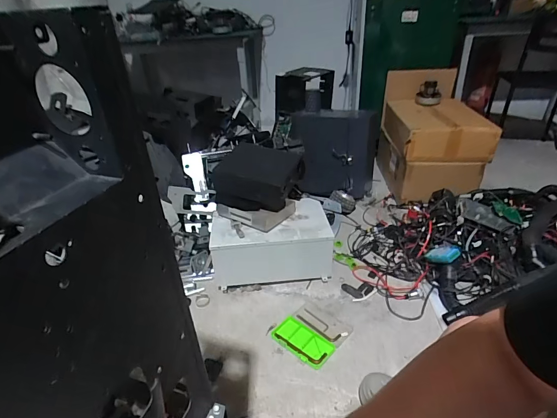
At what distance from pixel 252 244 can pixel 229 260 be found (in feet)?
0.345

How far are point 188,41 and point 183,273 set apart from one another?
1.341m

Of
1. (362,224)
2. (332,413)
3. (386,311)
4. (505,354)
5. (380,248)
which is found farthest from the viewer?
(362,224)

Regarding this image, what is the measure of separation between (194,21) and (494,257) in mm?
1982

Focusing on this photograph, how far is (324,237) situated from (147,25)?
71.12 inches

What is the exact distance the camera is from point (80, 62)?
23.3 cm

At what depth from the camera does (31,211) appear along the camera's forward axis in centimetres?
23.7

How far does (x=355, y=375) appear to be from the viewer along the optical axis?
94.9 cm

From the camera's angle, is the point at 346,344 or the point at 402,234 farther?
the point at 402,234

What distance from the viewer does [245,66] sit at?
2.201 meters

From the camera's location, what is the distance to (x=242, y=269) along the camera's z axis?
1223mm

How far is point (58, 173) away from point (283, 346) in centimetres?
91.7

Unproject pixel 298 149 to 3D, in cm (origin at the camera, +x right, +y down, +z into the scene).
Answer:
(8.9, -26.7, 159.1)

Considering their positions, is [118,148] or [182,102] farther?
[182,102]

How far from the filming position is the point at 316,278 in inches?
50.41

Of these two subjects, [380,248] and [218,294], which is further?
[380,248]

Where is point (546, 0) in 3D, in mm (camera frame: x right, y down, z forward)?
(1482, -1151, 2004)

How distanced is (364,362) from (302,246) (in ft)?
1.361

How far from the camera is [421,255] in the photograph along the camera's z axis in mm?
1321

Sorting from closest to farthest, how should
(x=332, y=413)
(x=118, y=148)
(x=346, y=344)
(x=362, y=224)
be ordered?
(x=118, y=148) → (x=332, y=413) → (x=346, y=344) → (x=362, y=224)

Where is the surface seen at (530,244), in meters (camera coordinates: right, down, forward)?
(0.895, 0.128, 1.246)

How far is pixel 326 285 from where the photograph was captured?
1.260 m

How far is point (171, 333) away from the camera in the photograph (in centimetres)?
37.5
